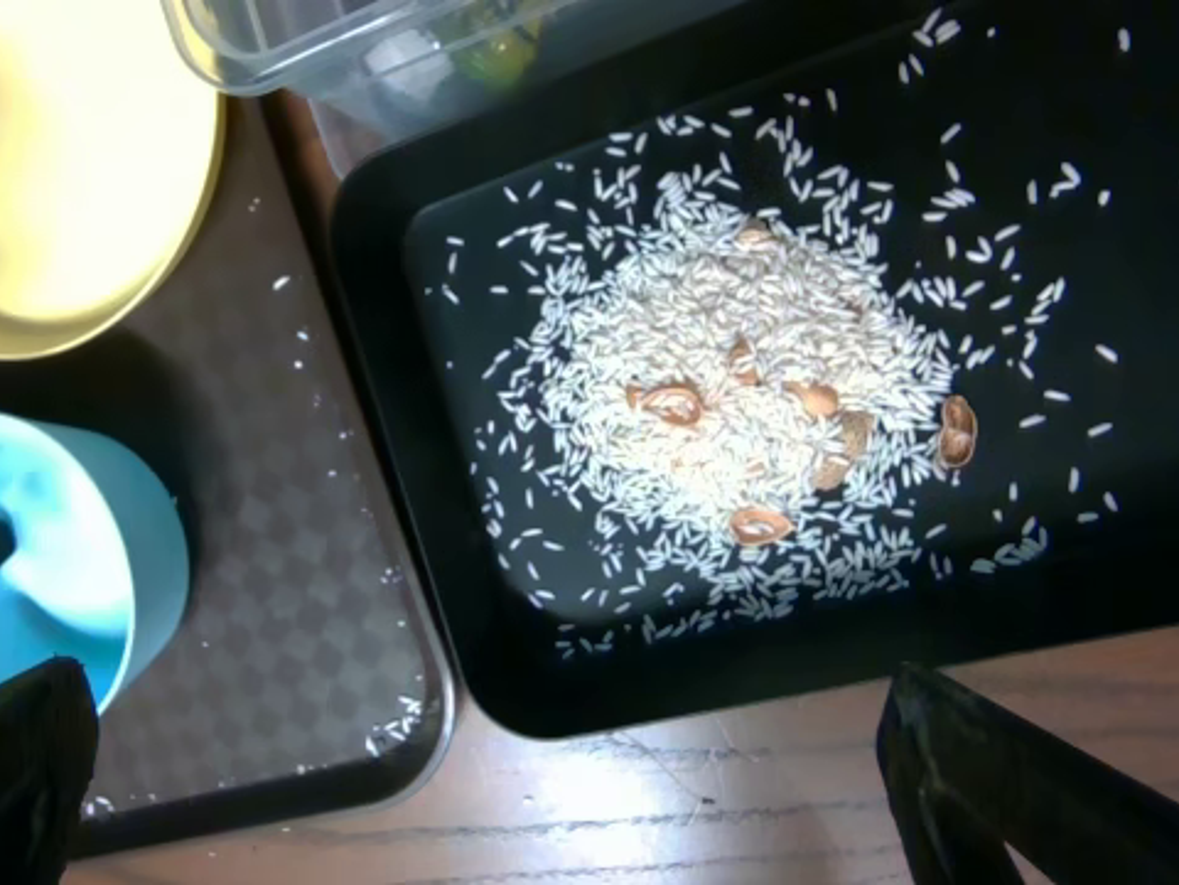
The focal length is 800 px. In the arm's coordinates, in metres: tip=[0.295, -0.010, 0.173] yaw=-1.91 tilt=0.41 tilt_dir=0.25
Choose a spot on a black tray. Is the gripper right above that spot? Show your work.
Black tray: pixel (1148, 111)
Spot straight below the gripper: (606, 498)
Gap right in the image ≈ 0.148 m
Gap up in the image ≈ 0.116 m
Image right, in the arm's axes = (cos(yaw), sin(yaw)) = (cos(-1.91), sin(-1.91)) = (-0.333, -0.943)
Image up, in the arm's axes = (-sin(yaw), cos(yaw)) = (0.943, -0.333)
Move = gap right * image right + gap up * image up = 0.148 * (-0.333, -0.943) + 0.116 * (0.943, -0.333) = (0.060, -0.178) m
Goal = tip + move = (0.295, -0.010) + (0.060, -0.178) = (0.355, -0.188) m
Length of the move = sqrt(0.060^2 + (-0.178)^2) = 0.188 m
Lined up (within 0.02 m)? 0.188 >= 0.02, so no
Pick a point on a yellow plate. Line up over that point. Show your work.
Yellow plate: pixel (11, 119)
Spot straight below the gripper: (606, 498)
Gap right in the image ≈ -0.231 m
Gap up in the image ≈ 0.141 m
Image right, in the arm's axes = (cos(yaw), sin(yaw)) = (cos(-1.91), sin(-1.91)) = (-0.333, -0.943)
Image up, in the arm's axes = (-sin(yaw), cos(yaw)) = (0.943, -0.333)
Move = gap right * image right + gap up * image up = -0.231 * (-0.333, -0.943) + 0.141 * (0.943, -0.333) = (0.210, 0.171) m
Goal = tip + move = (0.295, -0.010) + (0.210, 0.171) = (0.505, 0.161) m
Length of the move = sqrt(0.210^2 + 0.171^2) = 0.271 m
Lined up before the move (within 0.02 m)? 0.271 >= 0.02, so no
